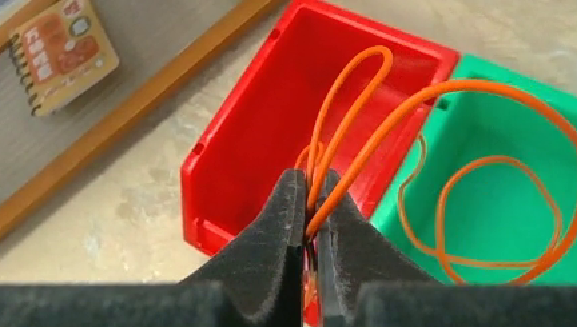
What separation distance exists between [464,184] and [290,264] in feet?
1.026

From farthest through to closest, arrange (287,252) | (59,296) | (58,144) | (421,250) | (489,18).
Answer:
(58,144), (489,18), (421,250), (287,252), (59,296)

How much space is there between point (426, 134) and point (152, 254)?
23.2 cm

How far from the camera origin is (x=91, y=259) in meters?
0.459

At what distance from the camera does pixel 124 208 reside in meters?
0.464

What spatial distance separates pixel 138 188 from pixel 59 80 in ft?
0.388

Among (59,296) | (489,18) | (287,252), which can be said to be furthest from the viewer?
(489,18)

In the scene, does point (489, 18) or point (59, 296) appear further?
point (489, 18)

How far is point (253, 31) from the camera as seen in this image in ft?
1.565

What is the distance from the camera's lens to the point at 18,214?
0.467 meters

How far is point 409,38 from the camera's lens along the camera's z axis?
0.341 m

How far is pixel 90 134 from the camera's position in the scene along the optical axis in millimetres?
469

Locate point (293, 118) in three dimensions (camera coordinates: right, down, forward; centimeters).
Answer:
(0.4, -3.4, 42.7)

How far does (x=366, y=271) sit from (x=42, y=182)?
438mm

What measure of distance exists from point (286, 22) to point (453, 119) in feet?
0.412

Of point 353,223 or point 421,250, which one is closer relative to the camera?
point 353,223

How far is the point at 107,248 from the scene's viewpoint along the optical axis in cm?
45.7

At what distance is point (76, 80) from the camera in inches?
19.11

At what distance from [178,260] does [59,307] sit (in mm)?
409

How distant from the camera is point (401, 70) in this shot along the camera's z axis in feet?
1.219

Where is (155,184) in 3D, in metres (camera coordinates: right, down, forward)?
(-0.103, 0.016, 0.462)

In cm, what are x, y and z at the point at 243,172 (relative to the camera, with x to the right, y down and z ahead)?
(-3.1, 0.6, 40.8)

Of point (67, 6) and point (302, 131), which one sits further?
point (67, 6)
